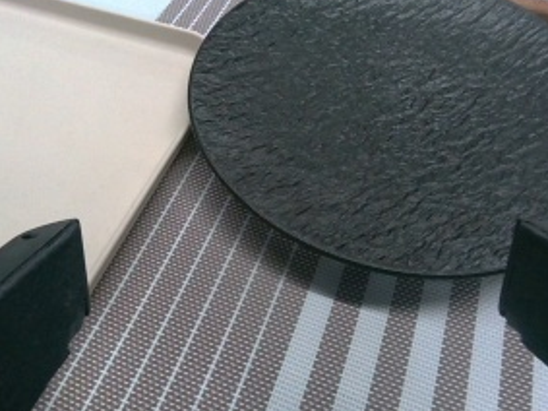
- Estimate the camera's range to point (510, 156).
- About 206 millimeters
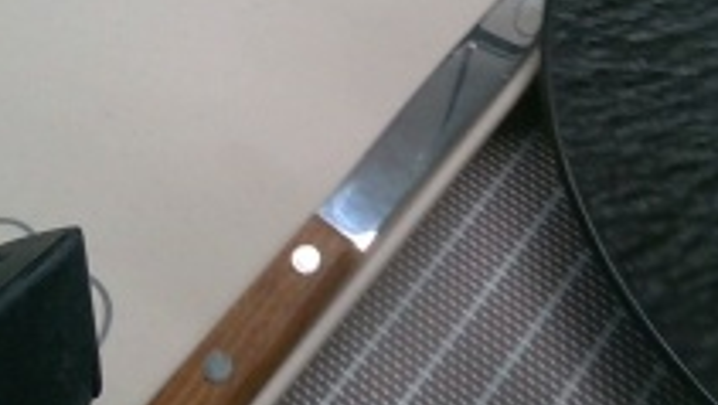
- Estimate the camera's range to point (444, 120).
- About 172 millimeters
